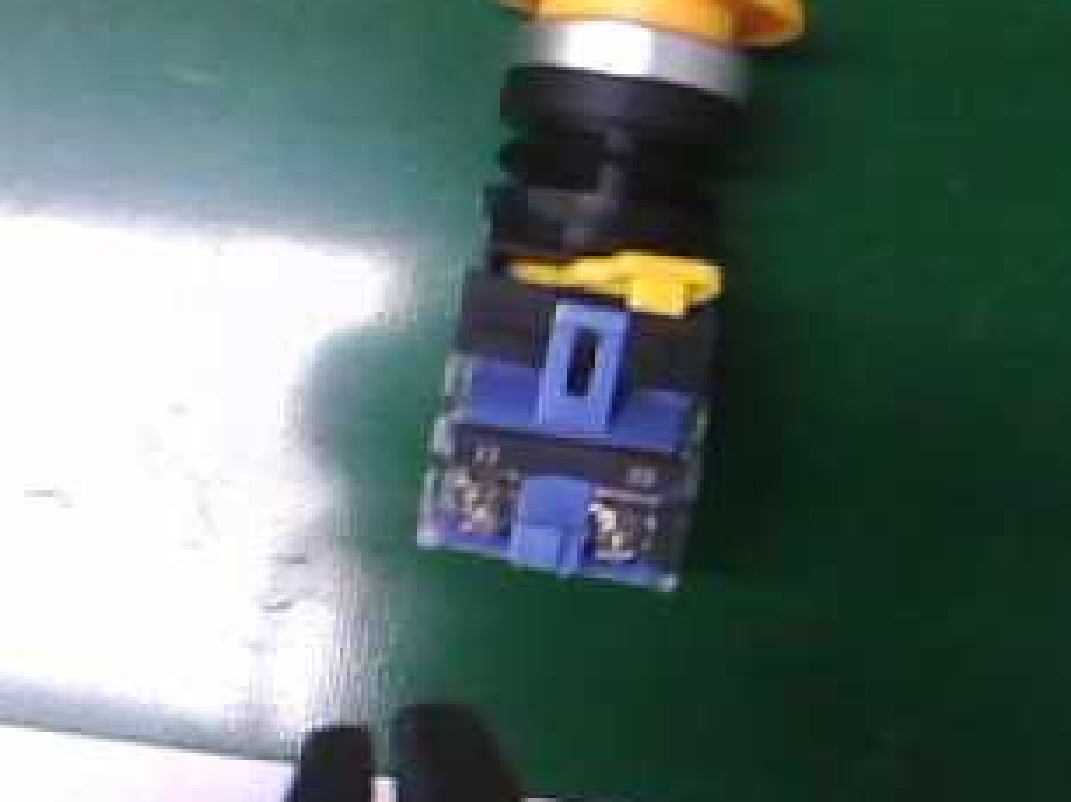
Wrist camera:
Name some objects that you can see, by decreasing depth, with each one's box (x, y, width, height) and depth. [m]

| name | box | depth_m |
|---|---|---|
| black plastic part | [486, 67, 260, 192] | 0.194 |
| black plastic part | [455, 266, 263, 130] | 0.189 |

